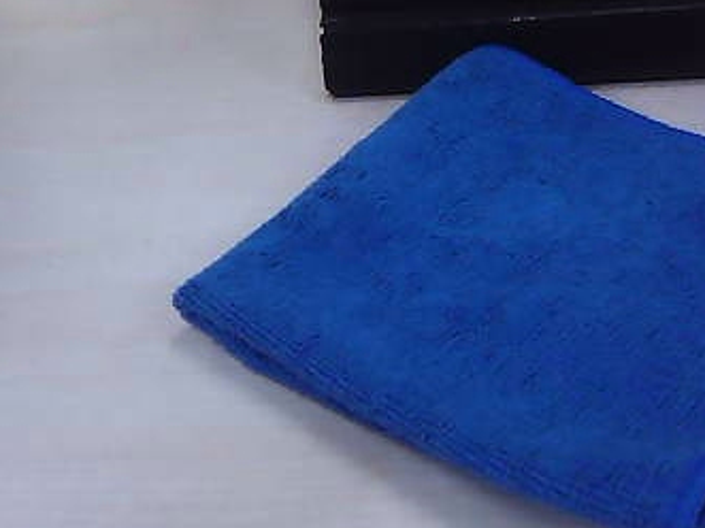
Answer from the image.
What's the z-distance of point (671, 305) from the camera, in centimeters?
Approximately 25.9 cm.
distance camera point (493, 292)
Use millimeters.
Roughly 268 mm from the viewpoint.
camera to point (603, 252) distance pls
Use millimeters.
277 mm from the camera.
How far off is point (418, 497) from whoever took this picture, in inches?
Around 9.3 in.
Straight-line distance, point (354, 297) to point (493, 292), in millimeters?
Straight line: 38 mm.
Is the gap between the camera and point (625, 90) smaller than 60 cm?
Yes.
